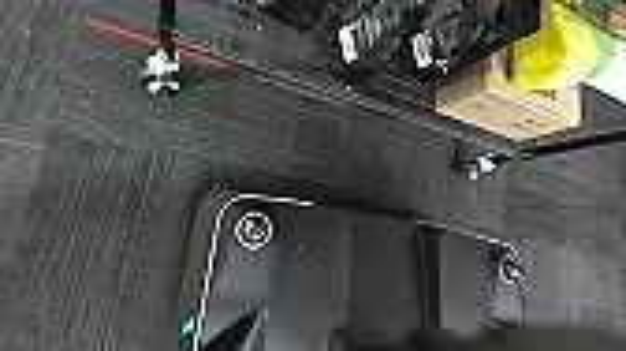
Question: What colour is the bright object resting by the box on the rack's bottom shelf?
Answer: Yellow

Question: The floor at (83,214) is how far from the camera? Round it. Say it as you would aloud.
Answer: Sixty-five centimetres

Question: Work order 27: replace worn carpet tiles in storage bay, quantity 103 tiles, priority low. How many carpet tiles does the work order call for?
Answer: The work order calls for 103 tiles.

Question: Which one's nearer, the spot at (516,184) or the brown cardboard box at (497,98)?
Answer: The brown cardboard box at (497,98)

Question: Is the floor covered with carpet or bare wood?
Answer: Carpet

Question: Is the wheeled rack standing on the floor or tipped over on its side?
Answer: The rack is standing upright on its wheels.

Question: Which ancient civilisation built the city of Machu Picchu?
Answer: Machu Picchu was built by the Inca.

